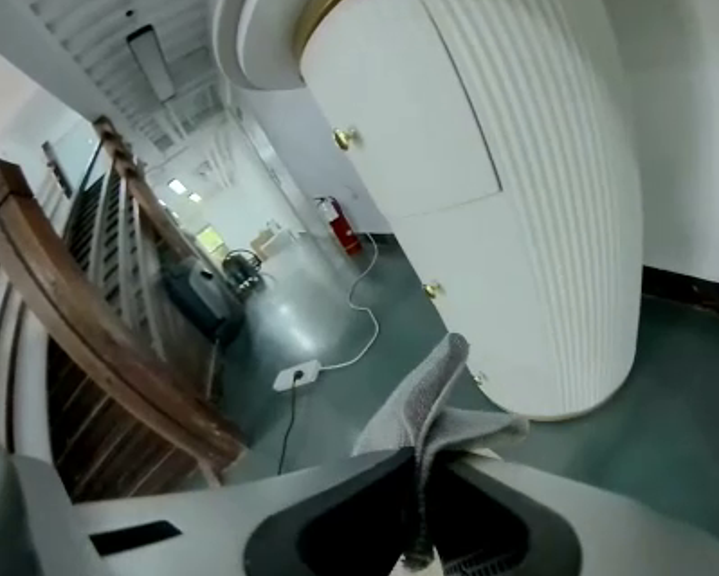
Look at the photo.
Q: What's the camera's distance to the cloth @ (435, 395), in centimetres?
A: 11.0 cm.
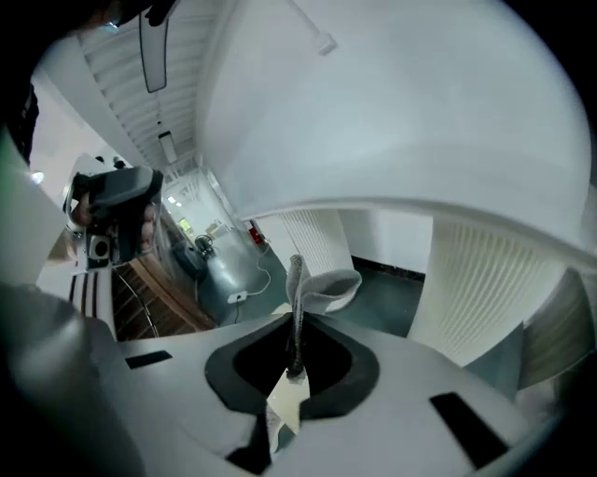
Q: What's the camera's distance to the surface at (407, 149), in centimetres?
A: 42.6 cm.
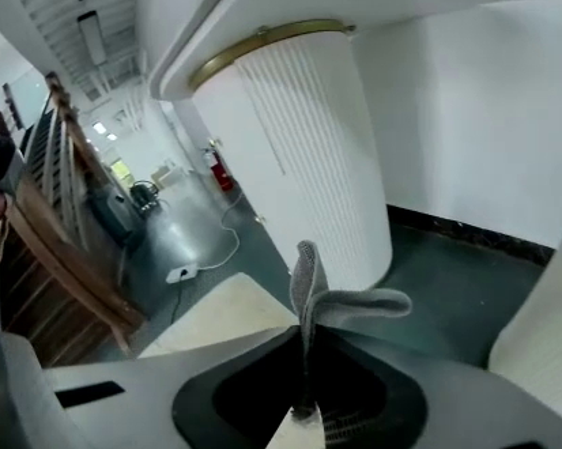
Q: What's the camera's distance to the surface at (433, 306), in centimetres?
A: 46.9 cm.
